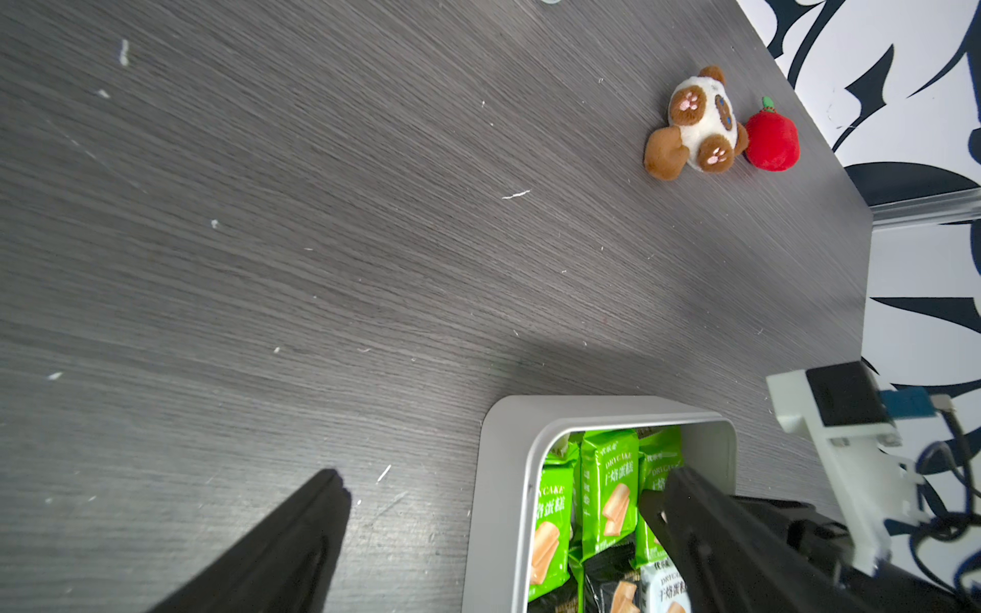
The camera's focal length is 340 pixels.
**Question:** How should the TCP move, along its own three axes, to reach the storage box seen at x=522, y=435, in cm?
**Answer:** Right: 1cm, down: 5cm and forward: 7cm

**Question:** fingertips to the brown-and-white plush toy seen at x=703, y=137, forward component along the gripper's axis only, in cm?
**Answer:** 25cm

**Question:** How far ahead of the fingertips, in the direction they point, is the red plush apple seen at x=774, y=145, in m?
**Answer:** 0.33m

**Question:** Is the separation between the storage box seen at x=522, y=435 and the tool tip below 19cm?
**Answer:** Yes

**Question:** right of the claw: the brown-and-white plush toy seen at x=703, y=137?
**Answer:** Yes

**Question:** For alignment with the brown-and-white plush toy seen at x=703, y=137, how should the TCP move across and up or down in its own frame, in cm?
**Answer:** Right: 18cm and up: 7cm

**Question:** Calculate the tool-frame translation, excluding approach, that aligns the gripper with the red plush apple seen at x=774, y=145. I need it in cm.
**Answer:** Right: 30cm and up: 6cm

